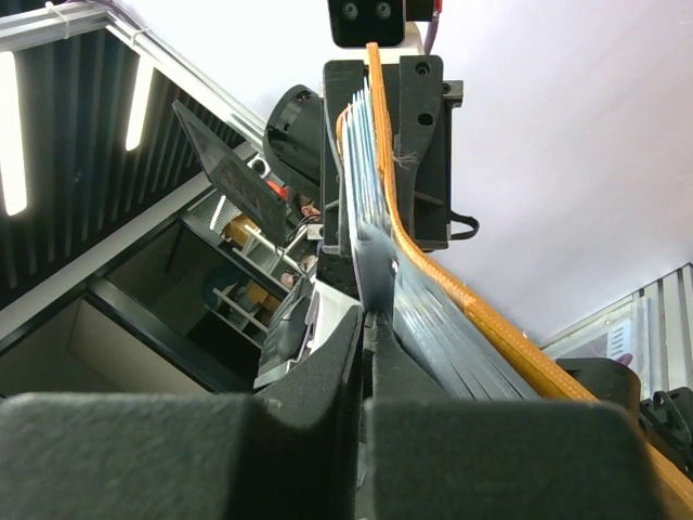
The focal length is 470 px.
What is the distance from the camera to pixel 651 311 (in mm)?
594

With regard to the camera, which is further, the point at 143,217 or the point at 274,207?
the point at 143,217

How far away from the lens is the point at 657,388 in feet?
1.62

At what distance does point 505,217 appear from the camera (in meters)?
0.68

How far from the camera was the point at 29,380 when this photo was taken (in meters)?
4.07

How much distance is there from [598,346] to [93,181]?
3.63m

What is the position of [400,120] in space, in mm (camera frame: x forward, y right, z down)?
(221, 26, -67)

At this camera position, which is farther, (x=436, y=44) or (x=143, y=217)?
(x=143, y=217)

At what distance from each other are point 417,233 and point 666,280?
553 millimetres

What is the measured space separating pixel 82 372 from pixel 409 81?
16.222 ft

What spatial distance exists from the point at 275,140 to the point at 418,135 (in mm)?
154

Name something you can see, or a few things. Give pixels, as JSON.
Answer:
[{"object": "pale credit card", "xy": [373, 264]}]

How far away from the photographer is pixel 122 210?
4.10m

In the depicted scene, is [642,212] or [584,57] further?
[642,212]

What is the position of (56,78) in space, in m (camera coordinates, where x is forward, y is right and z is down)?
(2.578, -1.524, -0.961)

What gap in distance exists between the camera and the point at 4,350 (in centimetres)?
353.8

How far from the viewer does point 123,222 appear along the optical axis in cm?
425.7

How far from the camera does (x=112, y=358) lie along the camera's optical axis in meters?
4.22
